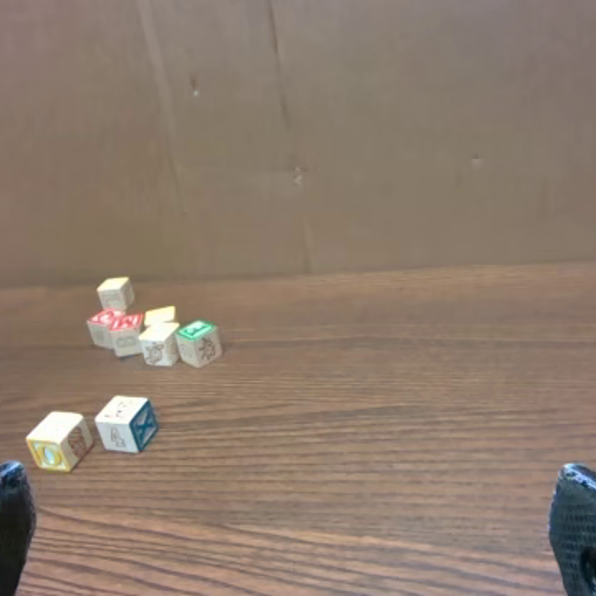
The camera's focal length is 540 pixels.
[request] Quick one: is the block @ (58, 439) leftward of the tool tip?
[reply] Yep.
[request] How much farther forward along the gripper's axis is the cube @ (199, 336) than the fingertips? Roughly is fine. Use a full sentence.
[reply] The fingertips would draw even with the cube @ (199, 336) after a forward move of 0.36 m.
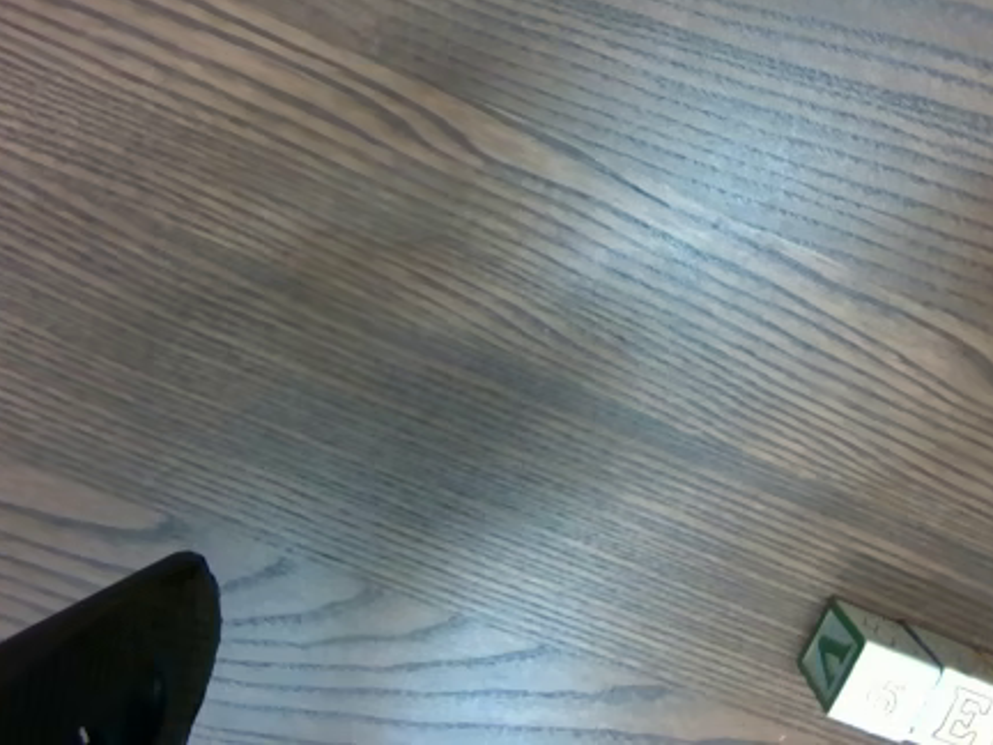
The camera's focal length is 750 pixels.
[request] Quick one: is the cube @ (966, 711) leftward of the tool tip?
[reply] Nope.
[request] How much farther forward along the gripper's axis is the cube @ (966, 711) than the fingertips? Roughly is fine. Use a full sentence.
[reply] The fingertips would draw even with the cube @ (966, 711) after a forward move of 0.10 m.
